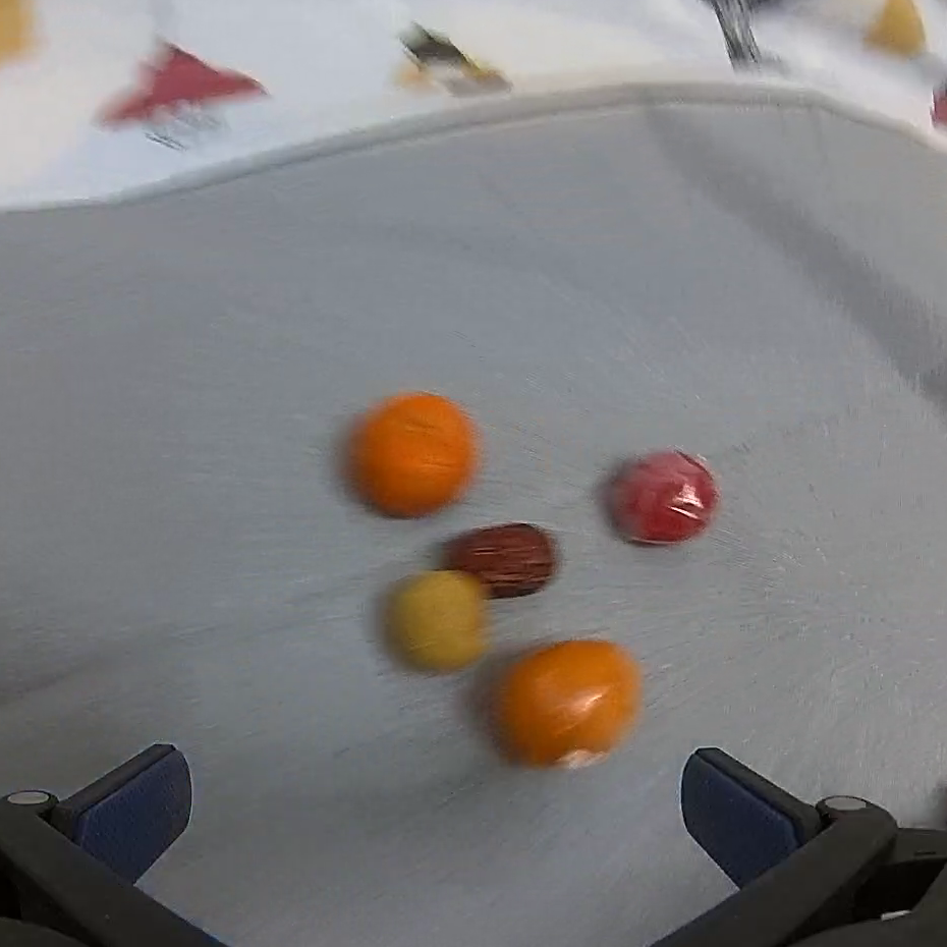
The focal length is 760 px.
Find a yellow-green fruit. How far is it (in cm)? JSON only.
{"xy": [438, 610], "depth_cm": 20.4}
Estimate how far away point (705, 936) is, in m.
0.065
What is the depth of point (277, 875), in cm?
18.2
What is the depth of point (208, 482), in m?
0.225
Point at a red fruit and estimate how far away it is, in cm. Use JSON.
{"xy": [664, 495], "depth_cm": 22.6}
